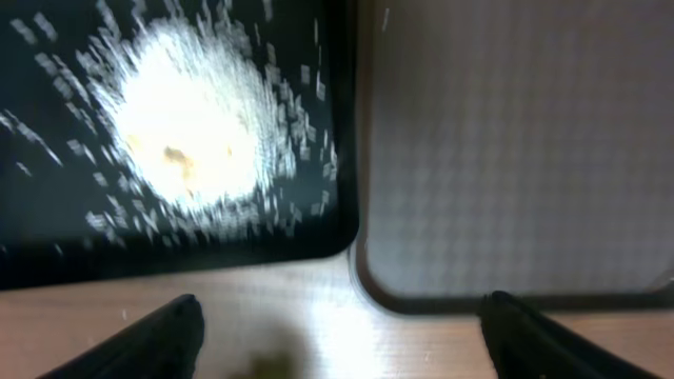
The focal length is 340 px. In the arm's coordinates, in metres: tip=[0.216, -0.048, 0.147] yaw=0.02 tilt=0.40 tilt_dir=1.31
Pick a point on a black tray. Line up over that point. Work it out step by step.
Black tray: at (40, 203)
Going straight down, the gripper lands at: (313, 222)
Error right in the image ≈ -0.183 m
Error up in the image ≈ 0.015 m
Image right, in the arm's axes = (cos(yaw), sin(yaw)) = (cos(0.02), sin(0.02)) = (1.000, 0.020)
Image up, in the arm's axes = (-sin(yaw), cos(yaw)) = (-0.020, 1.000)
Move = error right × image right + error up × image up = -0.183 × (1.000, 0.020) + 0.015 × (-0.020, 1.000) = (-0.183, 0.011) m
Target = tip + move = (0.216, -0.048) + (-0.183, 0.011) = (0.033, -0.037) m
Distance to move = √((-0.183)² + 0.011²) = 0.183 m
Already lined up (within 0.02 m)? 0.183 ≥ 0.02, so no
